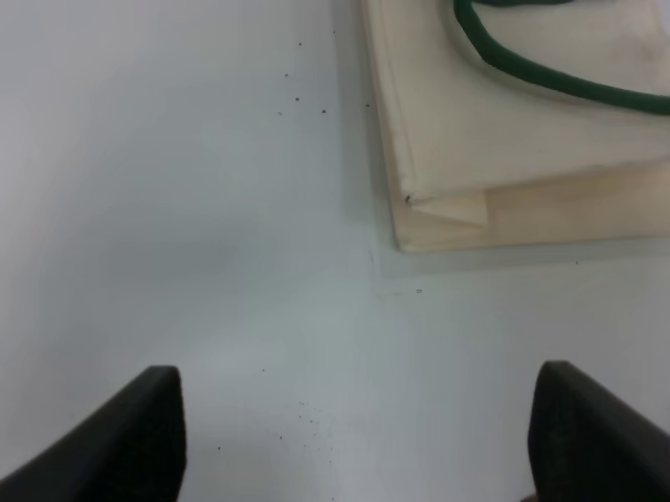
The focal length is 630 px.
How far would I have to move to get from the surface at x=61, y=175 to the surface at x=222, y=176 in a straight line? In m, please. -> 0.108
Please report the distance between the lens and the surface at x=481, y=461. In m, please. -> 0.348
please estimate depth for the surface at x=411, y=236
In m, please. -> 0.421
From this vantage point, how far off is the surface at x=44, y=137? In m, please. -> 0.451
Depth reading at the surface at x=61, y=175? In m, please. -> 0.435
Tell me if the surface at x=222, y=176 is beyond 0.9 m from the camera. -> no
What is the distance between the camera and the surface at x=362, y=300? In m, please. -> 0.396
